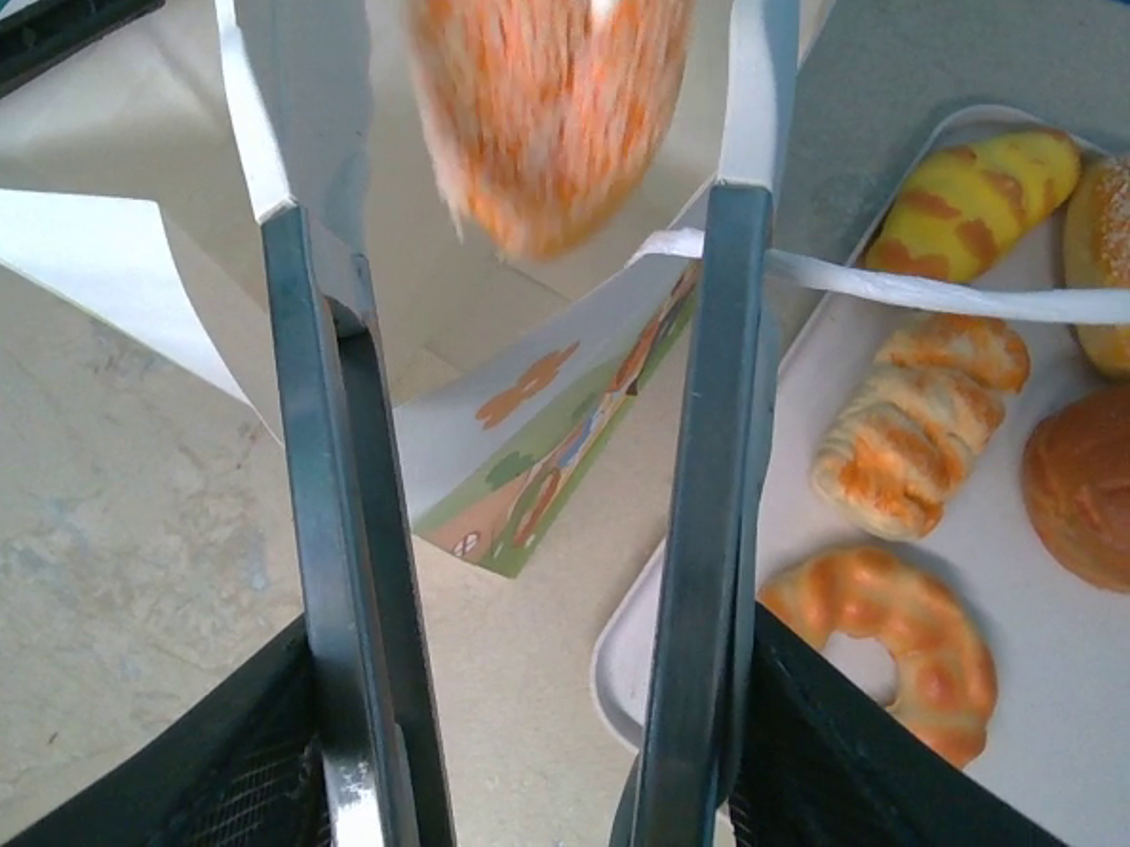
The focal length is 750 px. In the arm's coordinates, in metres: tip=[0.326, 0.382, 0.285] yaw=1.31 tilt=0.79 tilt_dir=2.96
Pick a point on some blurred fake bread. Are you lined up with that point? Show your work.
Blurred fake bread: at (550, 67)
Going straight down, the gripper lands at: (584, 626)
Error right in the picture ≈ 0.003 m
Error up in the picture ≈ 0.093 m
Picture right, in the arm's axes = (cos(yaw), sin(yaw)) = (cos(1.31), sin(1.31)) = (0.258, 0.966)
Picture up, in the arm's axes = (-sin(yaw), cos(yaw)) = (-0.966, 0.258)
Move = error right × picture right + error up × picture up = 0.003 × (0.258, 0.966) + 0.093 × (-0.966, 0.258) = (-0.089, 0.027) m
New position = tip + move = (0.326, 0.382) + (-0.089, 0.027) = (0.237, 0.409) m
Distance to move = √((-0.089)² + 0.027²) = 0.093 m
Lined up (within 0.02 m)? 0.093 ≥ 0.02, so no
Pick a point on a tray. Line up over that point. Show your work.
Tray: at (1064, 686)
Going straight down, the gripper lands at: (584, 626)
Error right in the picture ≈ 0.210 m
Error up in the picture ≈ -0.027 m
Picture right, in the arm's axes = (cos(yaw), sin(yaw)) = (cos(1.31), sin(1.31)) = (0.258, 0.966)
Picture up, in the arm's axes = (-sin(yaw), cos(yaw)) = (-0.966, 0.258)
Move = error right × picture right + error up × picture up = 0.210 × (0.258, 0.966) + (-0.027) × (-0.966, 0.258) = (0.080, 0.196) m
New position = tip + move = (0.326, 0.382) + (0.080, 0.196) = (0.406, 0.578) m
Distance to move = √(0.080² + 0.196²) = 0.212 m
Lined up to begin with (within 0.02 m)? 0.212 ≥ 0.02, so no
